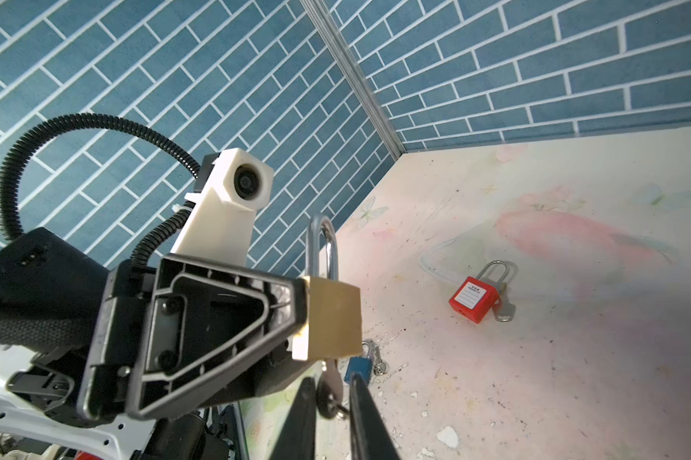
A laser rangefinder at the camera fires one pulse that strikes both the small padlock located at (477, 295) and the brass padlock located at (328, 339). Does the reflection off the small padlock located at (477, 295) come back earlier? no
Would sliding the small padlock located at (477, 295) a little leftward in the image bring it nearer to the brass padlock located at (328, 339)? yes
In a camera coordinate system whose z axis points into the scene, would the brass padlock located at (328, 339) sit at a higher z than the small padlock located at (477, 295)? no
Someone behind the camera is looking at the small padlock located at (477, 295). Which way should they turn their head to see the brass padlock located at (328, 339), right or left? left
